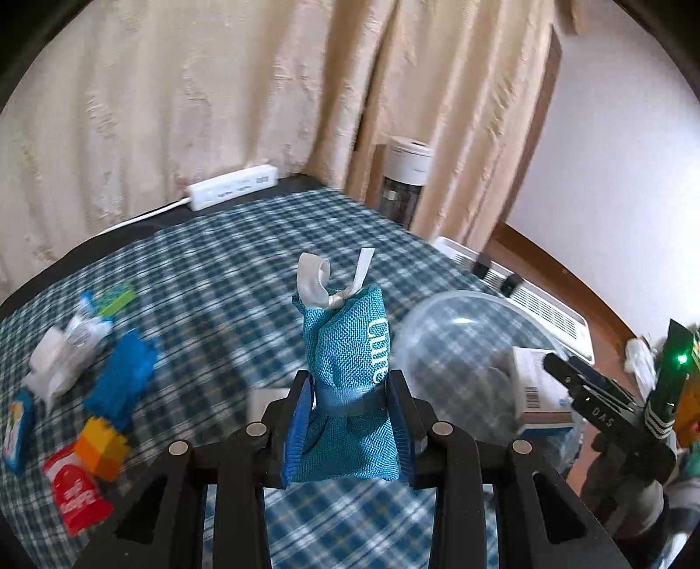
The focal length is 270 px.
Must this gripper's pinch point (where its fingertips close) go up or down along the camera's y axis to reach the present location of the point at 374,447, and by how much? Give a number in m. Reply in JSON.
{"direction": "down", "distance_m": 0.026}

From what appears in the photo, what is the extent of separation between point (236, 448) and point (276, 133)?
0.548 meters

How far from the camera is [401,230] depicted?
1.444ft

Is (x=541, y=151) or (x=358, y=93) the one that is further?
(x=541, y=151)

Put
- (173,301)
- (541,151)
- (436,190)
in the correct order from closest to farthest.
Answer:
(173,301) → (436,190) → (541,151)

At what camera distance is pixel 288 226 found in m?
0.396

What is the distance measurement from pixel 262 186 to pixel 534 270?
246.2 cm

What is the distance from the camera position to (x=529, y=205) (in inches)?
77.08

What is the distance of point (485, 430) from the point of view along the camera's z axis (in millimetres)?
211

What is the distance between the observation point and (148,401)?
17.8 cm

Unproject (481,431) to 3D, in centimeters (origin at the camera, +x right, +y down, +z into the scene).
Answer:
(11.9, 11.3, 21.0)

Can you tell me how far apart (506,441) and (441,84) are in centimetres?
74.7

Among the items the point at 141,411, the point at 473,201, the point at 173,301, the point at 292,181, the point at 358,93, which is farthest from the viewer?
the point at 473,201

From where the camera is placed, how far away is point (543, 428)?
18.6 centimetres

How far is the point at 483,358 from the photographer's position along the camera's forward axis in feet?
0.890

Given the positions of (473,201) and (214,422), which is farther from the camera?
(473,201)

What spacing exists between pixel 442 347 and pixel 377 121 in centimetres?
51.1

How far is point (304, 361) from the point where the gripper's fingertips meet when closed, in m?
0.118

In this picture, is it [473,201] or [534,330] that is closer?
[534,330]

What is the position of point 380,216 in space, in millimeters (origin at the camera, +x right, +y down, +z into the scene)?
(52, -165, 467)

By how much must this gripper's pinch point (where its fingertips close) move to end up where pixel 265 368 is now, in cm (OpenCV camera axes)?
(-7.6, 1.9, 9.7)

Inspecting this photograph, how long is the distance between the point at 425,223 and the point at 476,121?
17.23 inches

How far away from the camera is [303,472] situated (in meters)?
0.102

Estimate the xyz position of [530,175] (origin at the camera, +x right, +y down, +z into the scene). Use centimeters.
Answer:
(159.6, -118.5, 182.1)

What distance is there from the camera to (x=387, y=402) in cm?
11.0

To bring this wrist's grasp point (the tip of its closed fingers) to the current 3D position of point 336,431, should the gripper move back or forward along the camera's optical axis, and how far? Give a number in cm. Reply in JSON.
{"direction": "back", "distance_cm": 2.5}

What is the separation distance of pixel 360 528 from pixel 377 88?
0.695 m
